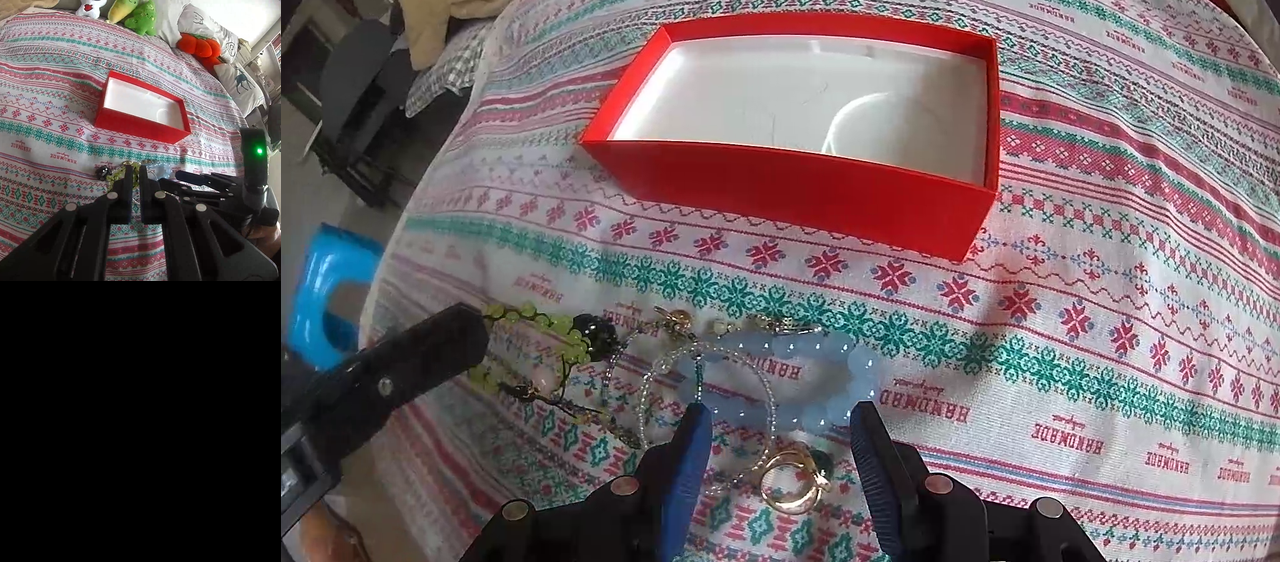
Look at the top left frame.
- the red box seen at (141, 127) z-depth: 22.6 centimetres
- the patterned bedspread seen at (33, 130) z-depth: 14.3 centimetres
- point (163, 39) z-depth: 62.0 centimetres
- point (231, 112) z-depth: 48.3 centimetres
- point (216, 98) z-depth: 48.7 centimetres
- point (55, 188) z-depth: 14.3 centimetres
